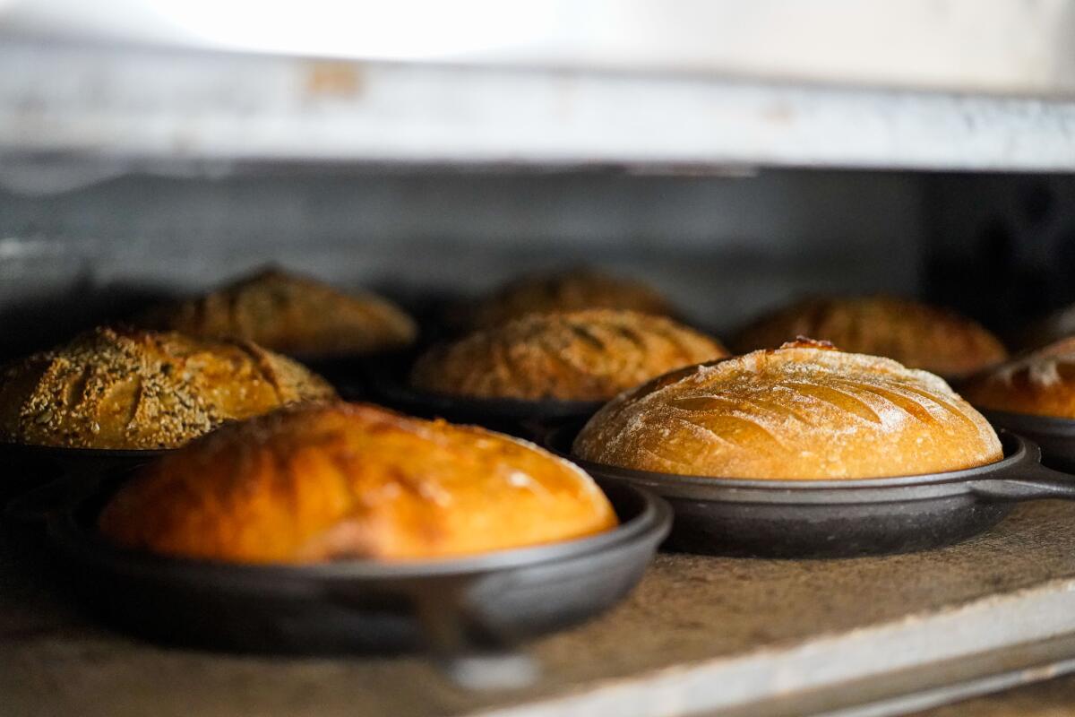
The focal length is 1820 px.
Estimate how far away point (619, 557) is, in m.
0.774
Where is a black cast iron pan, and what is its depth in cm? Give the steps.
Location: (362, 588)
Opposite edges: (79, 592), (638, 580)
Apparent span = √((638 - 79)² + (592 - 580)²) = 559 px
Real span ≈ 23.1 cm
Depth = focal length · real span / apparent span = 1820 · 23.1 / 559 = 75.2 cm
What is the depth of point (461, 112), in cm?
73.6
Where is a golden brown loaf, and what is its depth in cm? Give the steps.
Location: (353, 490)
Opposite edges: (116, 495), (597, 490)
Apparent span = √((597 - 116)² + (495 - 490)²) = 481 px
Real span ≈ 20.8 cm
Depth = focal length · real span / apparent span = 1820 · 20.8 / 481 = 78.7 cm
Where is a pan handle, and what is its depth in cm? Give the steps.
Location: (469, 645)
Opposite edges: (412, 596), (525, 686)
Apparent span = √((525 - 412)² + (686 - 596)²) = 144 px
Real span ≈ 5.9 cm
Depth = focal length · real span / apparent span = 1820 · 5.9 / 144 = 74.6 cm
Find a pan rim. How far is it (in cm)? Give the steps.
Location: (362, 570)
Opposite edges: (53, 544), (667, 531)
Apparent span = √((667 - 53)² + (544 - 531)²) = 614 px
Real span ≈ 25.3 cm
Depth = focal length · real span / apparent span = 1820 · 25.3 / 614 = 75.0 cm
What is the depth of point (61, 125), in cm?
66.2
